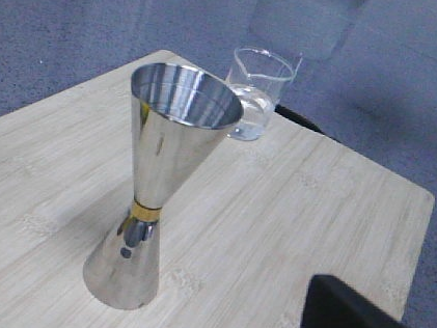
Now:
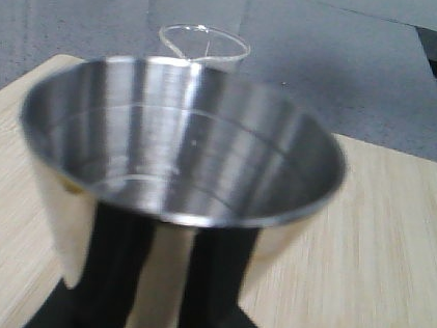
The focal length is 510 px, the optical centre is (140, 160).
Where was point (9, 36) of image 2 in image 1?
[130, 27]
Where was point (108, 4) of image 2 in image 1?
[212, 14]
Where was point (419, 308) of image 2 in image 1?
[356, 265]
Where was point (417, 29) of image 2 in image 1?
out of view
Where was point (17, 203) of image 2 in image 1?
[117, 141]
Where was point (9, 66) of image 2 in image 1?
[126, 51]
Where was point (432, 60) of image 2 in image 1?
out of view
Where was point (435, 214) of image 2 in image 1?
[403, 220]
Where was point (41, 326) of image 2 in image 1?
on the gripper
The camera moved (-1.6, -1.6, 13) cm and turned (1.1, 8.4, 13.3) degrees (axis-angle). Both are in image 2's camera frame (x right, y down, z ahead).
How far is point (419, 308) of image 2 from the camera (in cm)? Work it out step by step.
Match in image 1: (356, 265)
Lens distortion: small
Without the rotation = (356, 265) rotated by (-1.1, -8.4, -13.3) degrees = (292, 228)
Shift in x = 292 - 419 = -127 px
Pixels from centre = 292 - 140 = 152 px
Depth = (focal length * move right - pixels from centre * move ahead) / shift = (510 * (-1.6) - 152 * 13) / (-127) = (-816 - 1976) / (-127) = -2792 / (-127) = 22.0 cm
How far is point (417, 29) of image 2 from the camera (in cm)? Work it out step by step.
Match in image 1: out of view, so can't triangulate
Estimated depth ~ 71.3 cm
